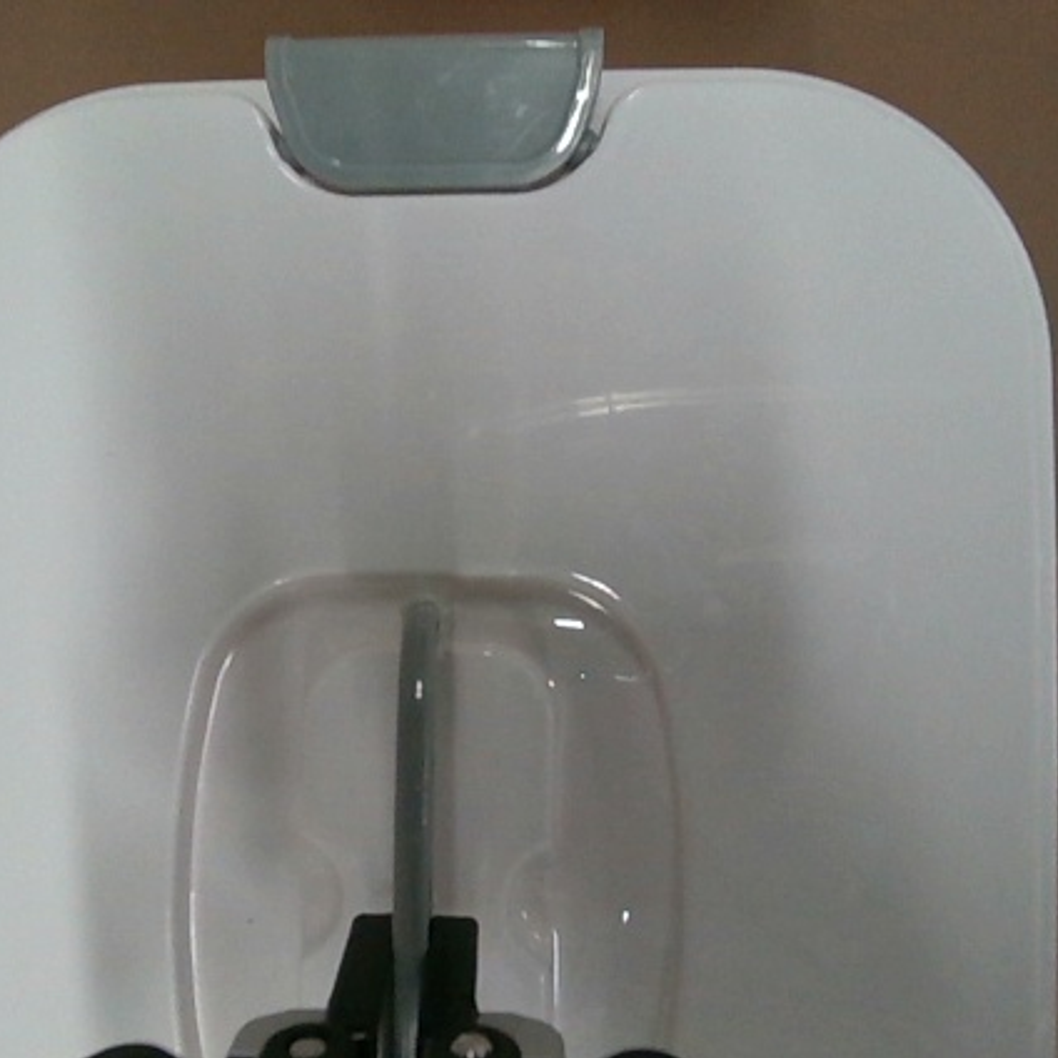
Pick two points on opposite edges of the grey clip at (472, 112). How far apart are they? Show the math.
Physical size ≈ 5.8 cm
Edges: (277, 117), (591, 109)
Size in the image = √((591 - 277)² + (117 - 109)²) = 314 px
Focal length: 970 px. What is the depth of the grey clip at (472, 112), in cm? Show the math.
Distance = focal length · physical size / size in the image = 970 · 5.8 / 314 = 17.9 cm
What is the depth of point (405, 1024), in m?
0.141
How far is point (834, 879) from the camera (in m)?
0.189
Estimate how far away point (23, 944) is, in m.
0.188
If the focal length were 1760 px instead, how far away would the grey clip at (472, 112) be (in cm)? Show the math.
Distance = focal length · physical size / size in the image = 1760 · 5.8 / 314 = 32.5 cm
